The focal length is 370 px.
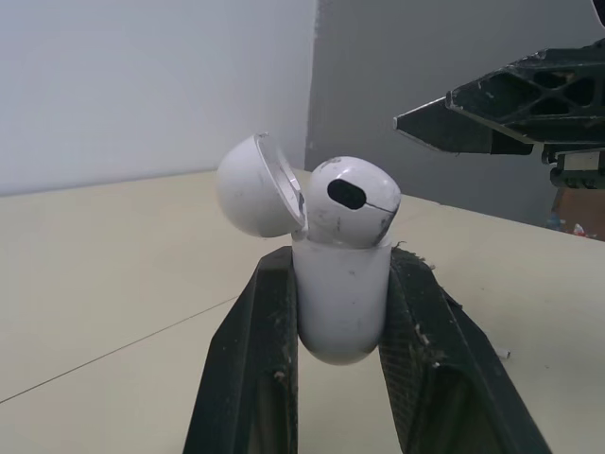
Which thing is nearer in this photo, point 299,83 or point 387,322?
point 387,322

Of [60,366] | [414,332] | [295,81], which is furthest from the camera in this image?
[295,81]

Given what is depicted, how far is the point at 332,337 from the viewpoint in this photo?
7.3 centimetres

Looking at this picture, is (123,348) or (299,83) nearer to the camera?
(123,348)

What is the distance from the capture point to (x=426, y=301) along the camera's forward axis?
6.7cm

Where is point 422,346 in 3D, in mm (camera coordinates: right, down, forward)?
(19, 20, 60)

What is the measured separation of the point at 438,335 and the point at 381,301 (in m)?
0.015

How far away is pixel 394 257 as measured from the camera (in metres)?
0.080

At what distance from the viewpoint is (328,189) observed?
0.069 metres

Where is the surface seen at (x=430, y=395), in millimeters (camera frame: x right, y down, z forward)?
(21, 27, 60)

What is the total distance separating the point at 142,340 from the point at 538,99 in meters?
0.250

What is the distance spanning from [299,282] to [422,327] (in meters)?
0.026

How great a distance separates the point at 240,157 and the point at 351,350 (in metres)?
0.044

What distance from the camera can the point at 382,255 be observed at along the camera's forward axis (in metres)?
0.073

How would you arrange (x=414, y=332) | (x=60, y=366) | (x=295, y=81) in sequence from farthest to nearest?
1. (x=295, y=81)
2. (x=60, y=366)
3. (x=414, y=332)

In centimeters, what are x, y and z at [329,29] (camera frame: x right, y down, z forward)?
(5.7, -43.8, 82.0)

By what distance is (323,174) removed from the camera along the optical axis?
0.231 feet

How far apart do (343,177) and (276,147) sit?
0.021 m

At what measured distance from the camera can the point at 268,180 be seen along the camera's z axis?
73mm

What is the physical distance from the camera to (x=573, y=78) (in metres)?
0.093

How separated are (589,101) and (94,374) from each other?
258mm

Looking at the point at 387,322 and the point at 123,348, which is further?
the point at 123,348

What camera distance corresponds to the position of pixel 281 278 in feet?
0.239
